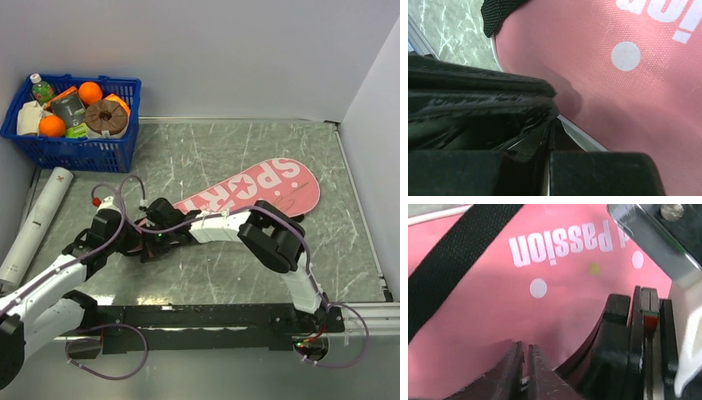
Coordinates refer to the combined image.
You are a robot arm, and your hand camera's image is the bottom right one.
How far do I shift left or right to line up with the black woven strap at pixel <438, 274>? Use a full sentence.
The left/right displacement of the black woven strap at pixel <438, 274> relative to the tool tip is 4.3 cm to the left.
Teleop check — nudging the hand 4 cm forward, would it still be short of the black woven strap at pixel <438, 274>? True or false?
False.
